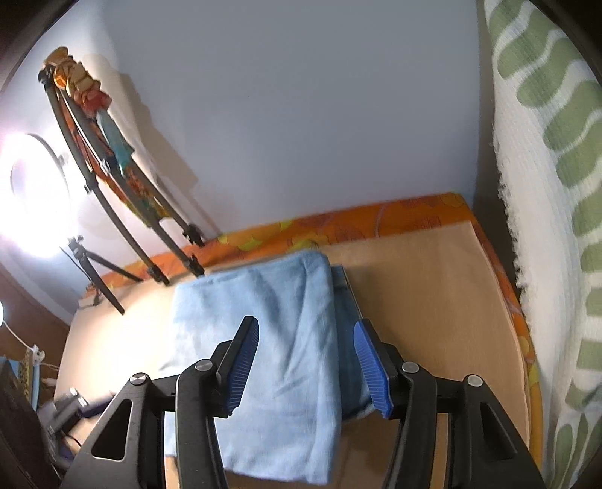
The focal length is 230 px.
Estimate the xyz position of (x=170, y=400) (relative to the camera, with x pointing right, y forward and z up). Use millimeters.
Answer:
(-47, 62, -50)

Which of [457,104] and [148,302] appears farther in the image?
[148,302]

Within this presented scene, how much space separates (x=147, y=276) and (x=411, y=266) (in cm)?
53.1

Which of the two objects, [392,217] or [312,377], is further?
[392,217]

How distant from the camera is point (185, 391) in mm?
60

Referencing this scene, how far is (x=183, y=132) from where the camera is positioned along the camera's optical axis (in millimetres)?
278

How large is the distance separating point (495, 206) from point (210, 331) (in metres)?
0.528

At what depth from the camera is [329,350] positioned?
0.647ft

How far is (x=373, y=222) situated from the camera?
347 millimetres

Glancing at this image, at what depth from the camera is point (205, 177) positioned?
0.344m

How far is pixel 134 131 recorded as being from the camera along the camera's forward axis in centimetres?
26.1

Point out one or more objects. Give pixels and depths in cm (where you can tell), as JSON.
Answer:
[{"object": "green-and-white patterned cushion", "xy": [549, 188]}, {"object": "bright ring light", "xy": [34, 192]}, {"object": "orange floral cloth", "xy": [376, 222], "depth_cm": 34.5}, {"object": "black folded stand", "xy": [114, 216], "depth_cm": 28.7}]

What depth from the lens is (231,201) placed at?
1.247ft

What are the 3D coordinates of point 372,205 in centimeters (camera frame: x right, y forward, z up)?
(11.9, 37.1, 8.9)

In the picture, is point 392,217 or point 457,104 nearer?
point 457,104

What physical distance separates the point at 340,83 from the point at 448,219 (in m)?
0.252

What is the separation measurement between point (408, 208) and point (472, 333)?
220 mm

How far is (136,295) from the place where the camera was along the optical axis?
1.388 feet
